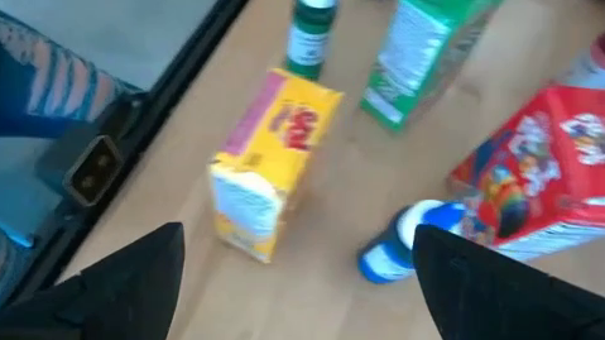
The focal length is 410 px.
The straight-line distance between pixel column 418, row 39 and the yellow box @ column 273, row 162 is 0.140 meters.
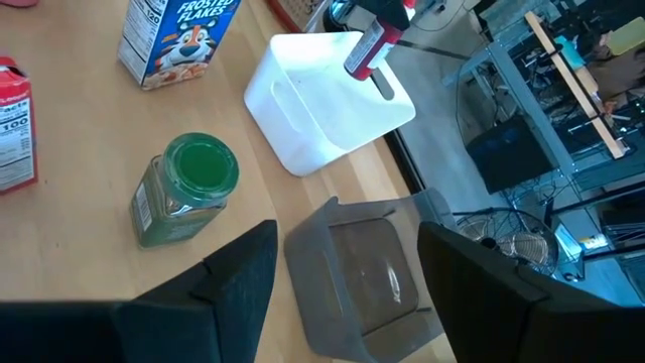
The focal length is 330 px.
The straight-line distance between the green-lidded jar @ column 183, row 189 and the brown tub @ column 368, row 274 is 0.259 meters.
